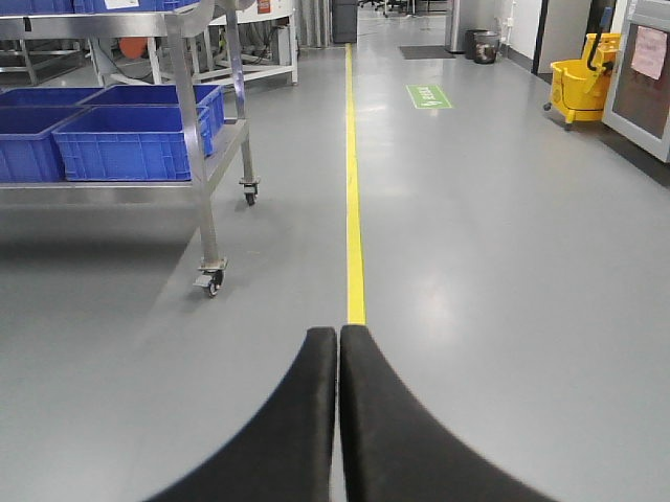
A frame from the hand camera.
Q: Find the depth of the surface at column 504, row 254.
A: 1977 millimetres
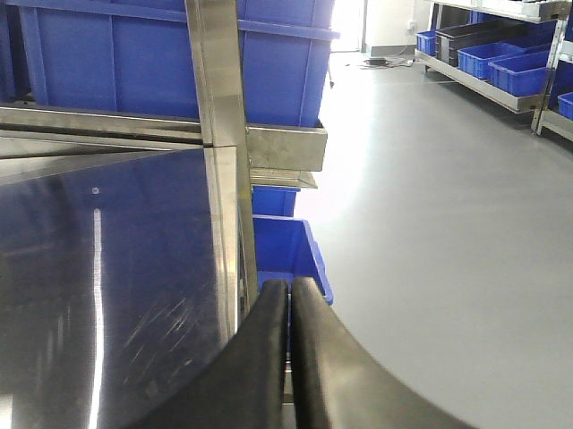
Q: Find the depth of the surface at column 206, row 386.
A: 70 millimetres
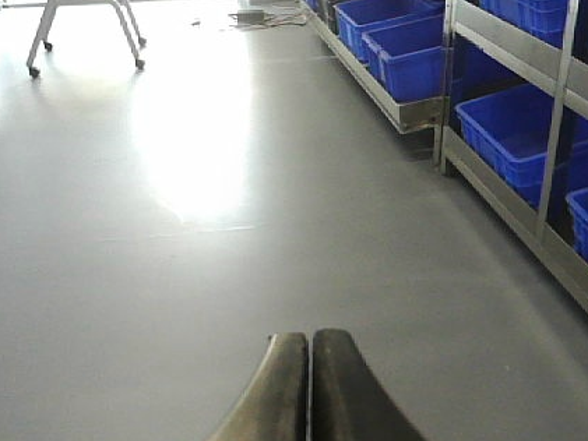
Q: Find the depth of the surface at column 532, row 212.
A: 1727 millimetres
